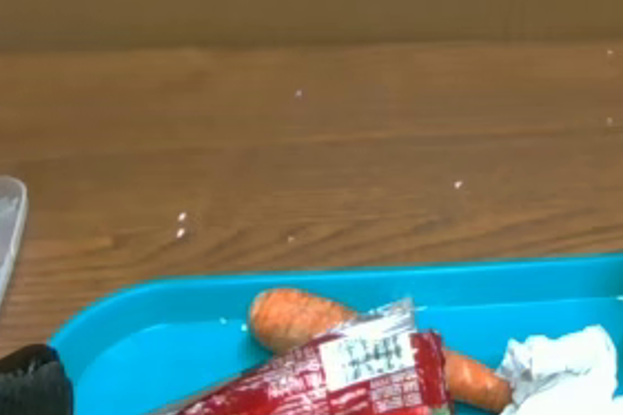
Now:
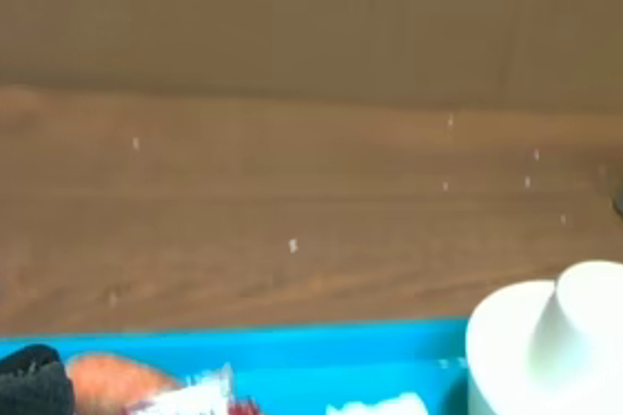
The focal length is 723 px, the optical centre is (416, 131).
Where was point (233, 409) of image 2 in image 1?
[417, 341]
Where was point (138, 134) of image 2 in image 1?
[300, 84]
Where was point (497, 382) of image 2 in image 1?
out of view
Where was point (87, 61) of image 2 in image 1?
[248, 17]
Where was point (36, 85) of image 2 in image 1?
[204, 44]
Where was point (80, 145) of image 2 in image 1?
[249, 97]
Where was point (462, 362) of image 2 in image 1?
out of view
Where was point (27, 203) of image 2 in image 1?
[207, 152]
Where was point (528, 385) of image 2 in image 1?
out of view
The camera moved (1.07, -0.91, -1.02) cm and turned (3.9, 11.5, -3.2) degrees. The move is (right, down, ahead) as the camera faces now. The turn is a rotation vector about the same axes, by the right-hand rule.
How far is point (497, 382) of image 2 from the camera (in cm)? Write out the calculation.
In image 1: out of view, so can't triangulate
Depth ≈ 30.2 cm
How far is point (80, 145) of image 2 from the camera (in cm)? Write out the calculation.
In image 1: (249, 97)
Lens distortion: small
Corrected for the turn = (249, 97) rotated by (-3.9, -11.5, 3.2) degrees = (88, 132)
Parallax in y = 132 − 145 = -13 px
Pixels from centre = 132 − 131 = 1 px
Depth = (focal length × move down − pixels from centre × move ahead) ÷ parallax = (723 × (-0.91) − 1 × (-1.02)) ÷ (-13) = (-657.93 − (-1.02)) ÷ (-13) = -656.91 ÷ (-13) = 50.5 cm
